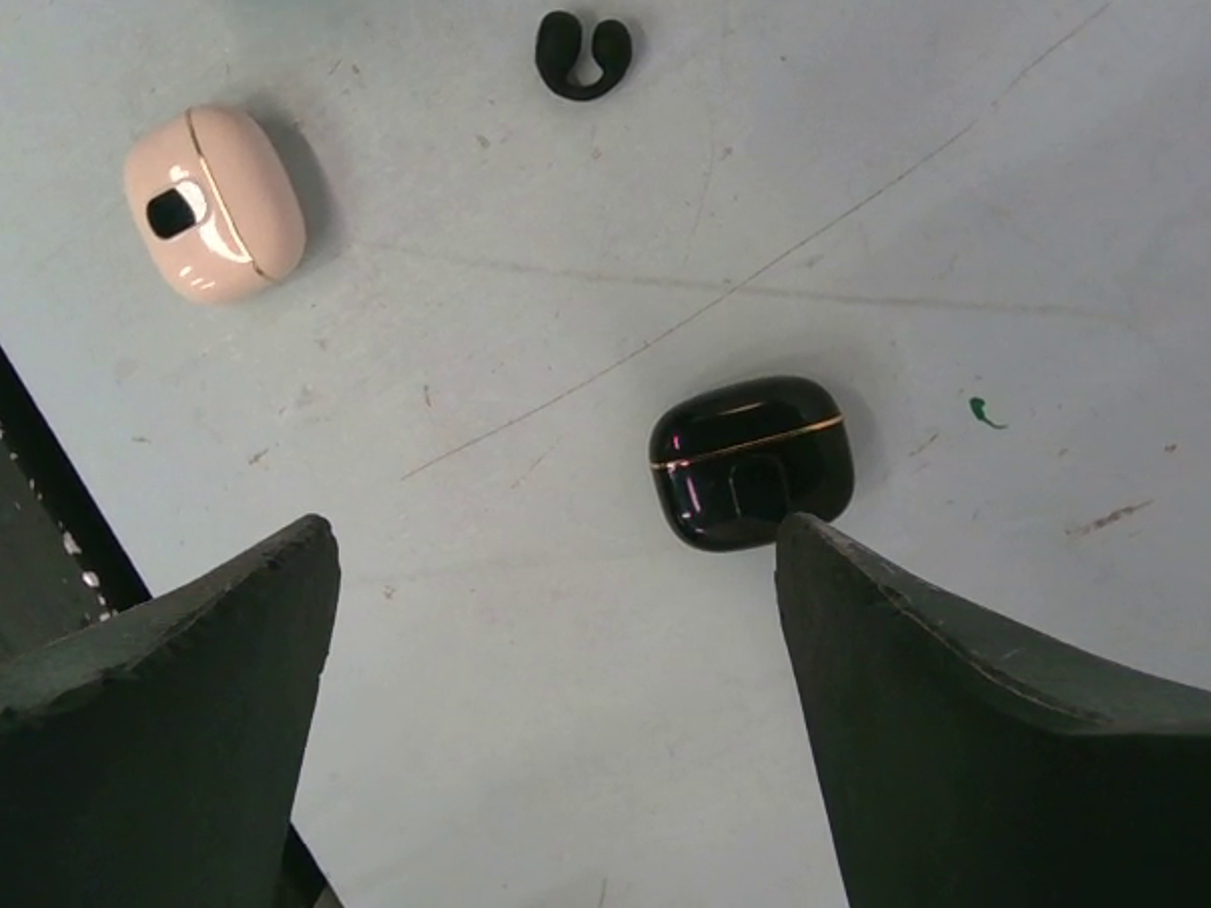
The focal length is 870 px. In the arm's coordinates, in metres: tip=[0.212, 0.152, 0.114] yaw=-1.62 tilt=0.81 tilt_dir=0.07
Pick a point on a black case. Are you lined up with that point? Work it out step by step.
Black case: at (750, 460)
Spot straight below the gripper: (601, 458)
Error right in the picture ≈ 0.042 m
Error up in the picture ≈ 0.003 m
Picture right, in the arm's axes = (cos(yaw), sin(yaw)) = (cos(-1.62), sin(-1.62)) = (-0.049, -0.999)
Picture up, in the arm's axes = (-sin(yaw), cos(yaw)) = (0.999, -0.049)
Move = error right × picture right + error up × picture up = 0.042 × (-0.049, -0.999) + 0.003 × (0.999, -0.049) = (0.001, -0.042) m
Goal = tip + move = (0.212, 0.152) + (0.001, -0.042) = (0.213, 0.110) m
Length of the move = √(0.001² + (-0.042)²) = 0.042 m
Lined up (within 0.02 m)? 0.042 ≥ 0.02, so no
